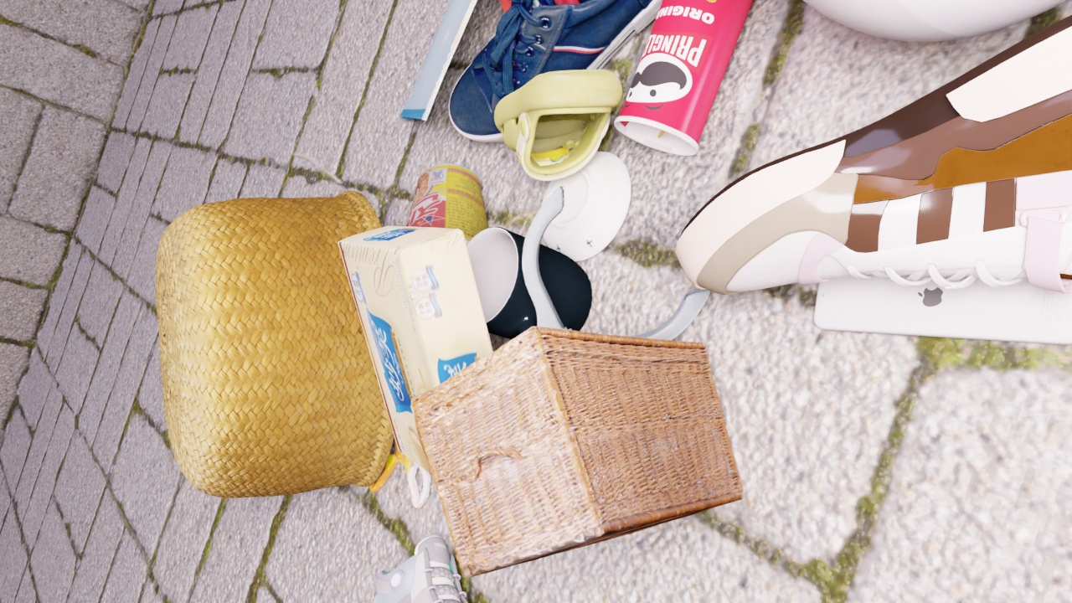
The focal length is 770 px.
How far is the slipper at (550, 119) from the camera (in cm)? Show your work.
Opposite edges: (497, 105), (619, 105)
True size parallel to the image plane: about 10.4 cm
Apparent size = 619 - 497 = 122 px
Distance from the camera = focal length * true size / apparent size = 770 * 10.4 / 122 = 65.6 cm
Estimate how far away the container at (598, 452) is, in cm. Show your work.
Opposite edges: (433, 471), (717, 392)
True size parallel to the image plane: about 18.8 cm
Apparent size = sqrt((717 - 433)^2 + (471 - 392)^2) = 295 px
Distance from the camera = focal length * true size / apparent size = 770 * 18.8 / 295 = 49.1 cm
